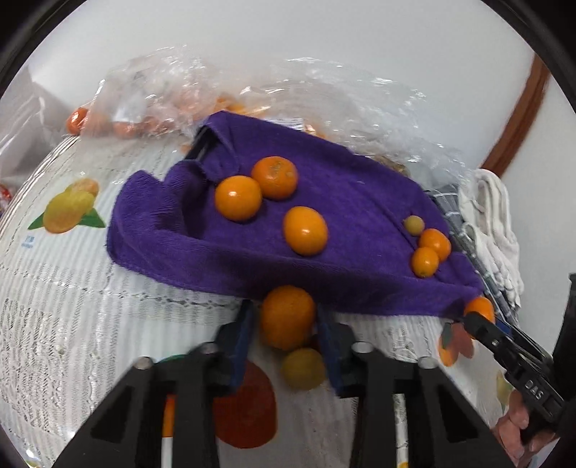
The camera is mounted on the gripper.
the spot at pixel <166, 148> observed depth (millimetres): 199
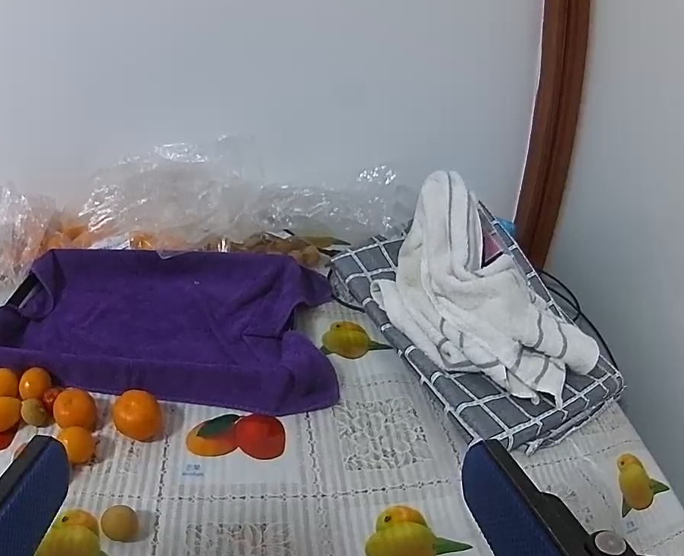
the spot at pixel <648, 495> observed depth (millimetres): 339
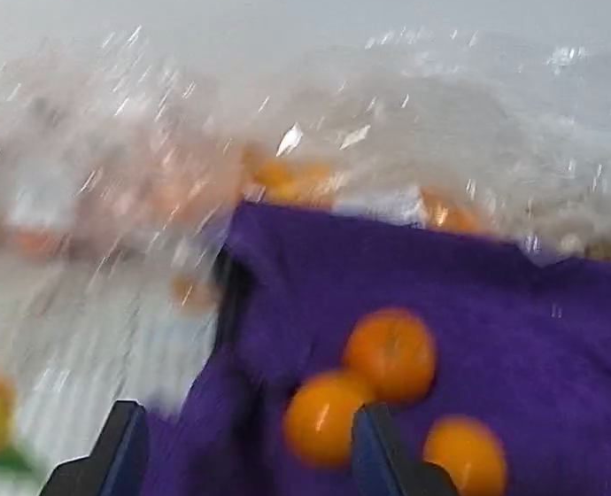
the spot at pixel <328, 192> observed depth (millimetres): 322
